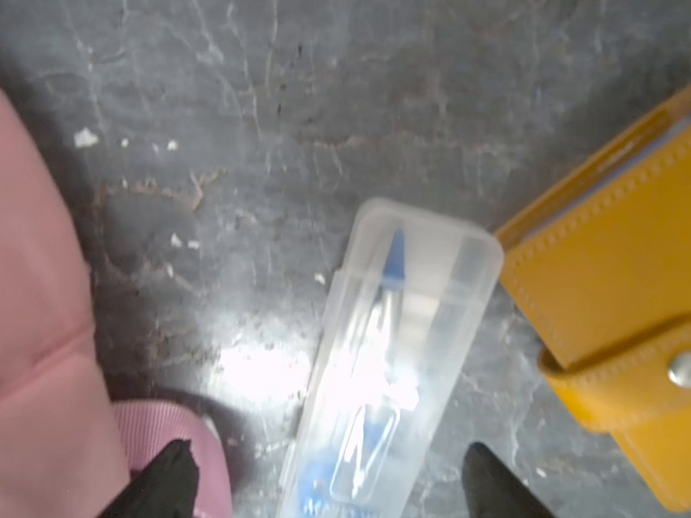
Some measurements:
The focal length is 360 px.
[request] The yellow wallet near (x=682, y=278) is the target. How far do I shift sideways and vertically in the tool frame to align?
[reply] right by 3.8 inches, up by 1.5 inches
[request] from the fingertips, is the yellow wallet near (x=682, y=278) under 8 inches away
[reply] yes
